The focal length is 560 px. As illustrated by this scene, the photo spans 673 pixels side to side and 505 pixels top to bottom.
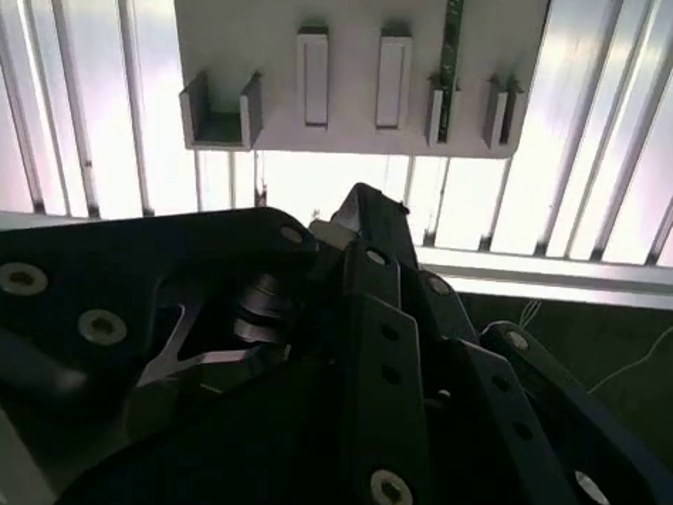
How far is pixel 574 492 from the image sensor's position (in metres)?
0.079

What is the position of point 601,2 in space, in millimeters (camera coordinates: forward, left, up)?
(309, -147, 140)

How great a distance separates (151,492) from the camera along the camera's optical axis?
61 mm

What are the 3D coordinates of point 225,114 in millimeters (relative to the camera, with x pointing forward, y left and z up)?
(347, 69, 86)

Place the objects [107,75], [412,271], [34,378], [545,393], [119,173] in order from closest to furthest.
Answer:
[34,378] → [545,393] → [412,271] → [107,75] → [119,173]

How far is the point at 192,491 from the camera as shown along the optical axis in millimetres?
63

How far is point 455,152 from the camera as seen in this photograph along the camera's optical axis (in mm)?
354

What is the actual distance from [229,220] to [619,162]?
326mm

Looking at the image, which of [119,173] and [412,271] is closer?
[412,271]

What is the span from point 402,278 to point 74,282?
0.076 m

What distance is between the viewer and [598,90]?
0.335 meters

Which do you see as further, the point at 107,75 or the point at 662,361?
the point at 662,361

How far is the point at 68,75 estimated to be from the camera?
1.138 ft

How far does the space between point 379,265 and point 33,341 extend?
2.82 inches

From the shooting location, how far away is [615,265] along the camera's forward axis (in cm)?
40.0

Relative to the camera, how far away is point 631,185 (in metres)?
0.366

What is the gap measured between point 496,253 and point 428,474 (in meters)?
0.347

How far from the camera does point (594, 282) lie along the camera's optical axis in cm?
41.1

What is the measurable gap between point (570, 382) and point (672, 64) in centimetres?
29.2

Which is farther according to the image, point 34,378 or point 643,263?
point 643,263

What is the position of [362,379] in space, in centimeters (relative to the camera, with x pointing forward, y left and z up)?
(8.1, -0.4, -1.8)

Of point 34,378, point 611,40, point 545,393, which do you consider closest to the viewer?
point 34,378

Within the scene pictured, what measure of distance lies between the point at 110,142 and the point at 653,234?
374 millimetres
